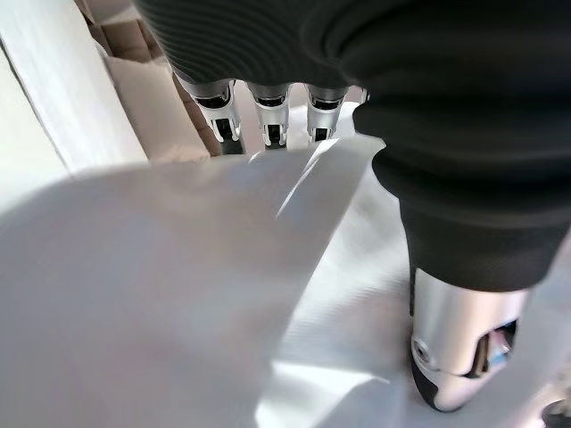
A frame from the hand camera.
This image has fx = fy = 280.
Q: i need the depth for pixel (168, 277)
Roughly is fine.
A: 12 centimetres
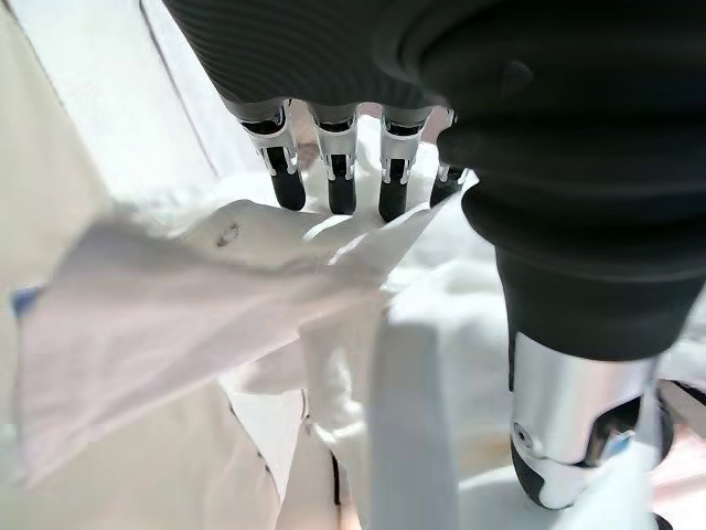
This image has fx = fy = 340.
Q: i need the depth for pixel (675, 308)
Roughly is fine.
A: 6 centimetres
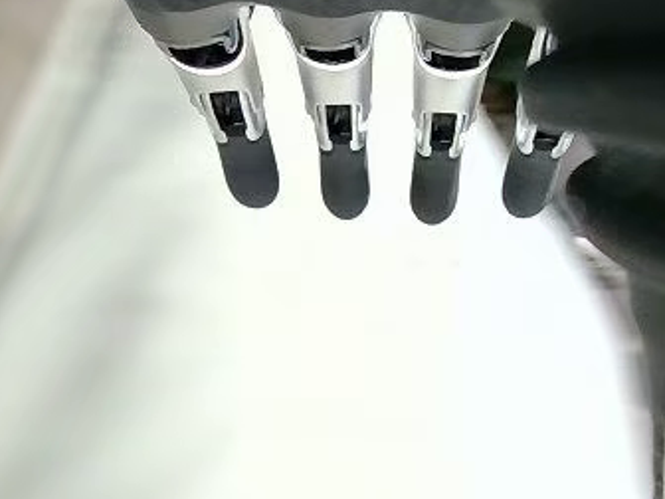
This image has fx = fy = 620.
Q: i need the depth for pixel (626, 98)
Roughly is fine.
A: 6 centimetres
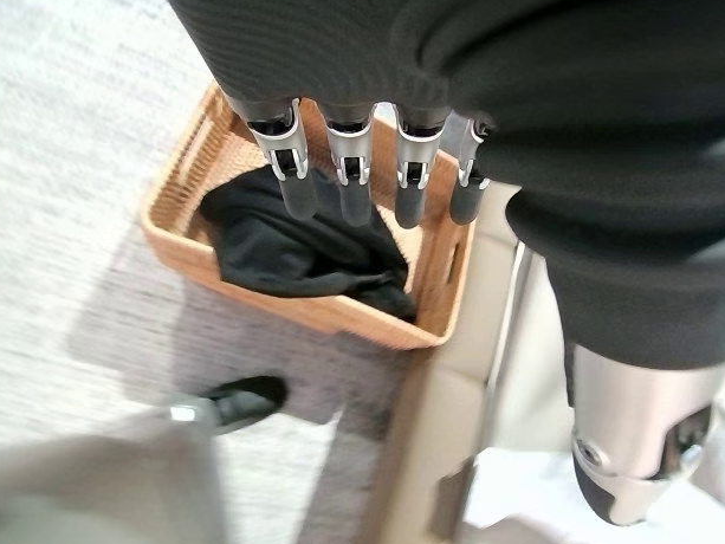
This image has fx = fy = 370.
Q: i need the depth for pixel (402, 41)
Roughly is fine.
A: 7 centimetres
